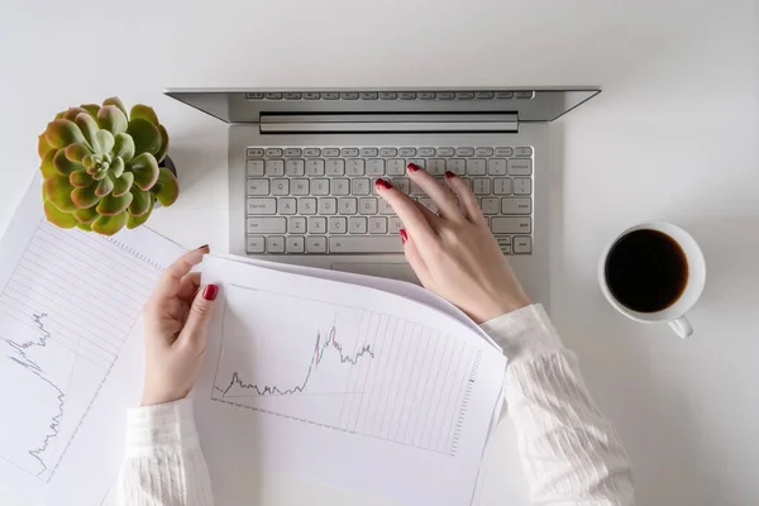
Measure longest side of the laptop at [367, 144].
29.0 centimetres
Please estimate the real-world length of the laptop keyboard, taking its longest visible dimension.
26.2 centimetres
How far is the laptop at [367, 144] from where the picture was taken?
64.0 centimetres
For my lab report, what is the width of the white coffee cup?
9.2 centimetres
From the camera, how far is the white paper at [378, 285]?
63.5 centimetres
